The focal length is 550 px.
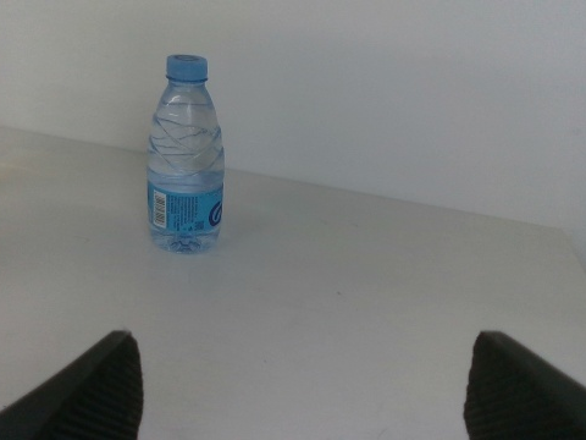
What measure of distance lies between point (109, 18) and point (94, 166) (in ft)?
0.548

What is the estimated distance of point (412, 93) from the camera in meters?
0.597

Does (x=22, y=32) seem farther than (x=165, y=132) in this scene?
Yes

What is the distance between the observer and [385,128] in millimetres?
619

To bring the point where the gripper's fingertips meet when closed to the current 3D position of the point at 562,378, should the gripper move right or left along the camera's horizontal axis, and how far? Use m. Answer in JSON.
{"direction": "right", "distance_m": 0.041}

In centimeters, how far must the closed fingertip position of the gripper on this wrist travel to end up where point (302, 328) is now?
29.8

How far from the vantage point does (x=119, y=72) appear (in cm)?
64.8

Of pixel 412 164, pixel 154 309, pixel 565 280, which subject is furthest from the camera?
pixel 412 164

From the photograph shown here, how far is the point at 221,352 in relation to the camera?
0.377m

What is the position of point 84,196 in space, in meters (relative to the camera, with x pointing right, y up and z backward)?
(-0.211, 0.024, -0.558)

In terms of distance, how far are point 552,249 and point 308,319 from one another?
1.014 feet

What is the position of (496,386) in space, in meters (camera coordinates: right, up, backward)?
(0.038, -0.031, -0.105)

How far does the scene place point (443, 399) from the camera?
365mm

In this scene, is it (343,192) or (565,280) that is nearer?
(565,280)

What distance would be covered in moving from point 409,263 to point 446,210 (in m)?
0.149

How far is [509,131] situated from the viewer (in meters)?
0.597

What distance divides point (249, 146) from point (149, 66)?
0.146m

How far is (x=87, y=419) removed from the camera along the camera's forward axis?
0.291ft

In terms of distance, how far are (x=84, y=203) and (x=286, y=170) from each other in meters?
0.235

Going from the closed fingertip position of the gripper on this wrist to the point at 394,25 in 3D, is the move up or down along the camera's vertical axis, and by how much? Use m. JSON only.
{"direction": "up", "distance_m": 0.231}

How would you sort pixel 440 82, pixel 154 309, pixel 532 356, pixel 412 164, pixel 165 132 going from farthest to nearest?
pixel 412 164, pixel 440 82, pixel 165 132, pixel 154 309, pixel 532 356

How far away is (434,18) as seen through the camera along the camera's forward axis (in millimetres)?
561

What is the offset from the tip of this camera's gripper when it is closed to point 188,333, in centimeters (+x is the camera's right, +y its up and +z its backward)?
(-7.8, -4.8, -27.1)

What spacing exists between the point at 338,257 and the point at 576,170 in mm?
289

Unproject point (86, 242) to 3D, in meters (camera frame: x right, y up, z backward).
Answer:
(-0.180, -0.020, -0.479)

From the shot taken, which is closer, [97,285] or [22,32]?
[97,285]

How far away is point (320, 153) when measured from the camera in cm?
64.6
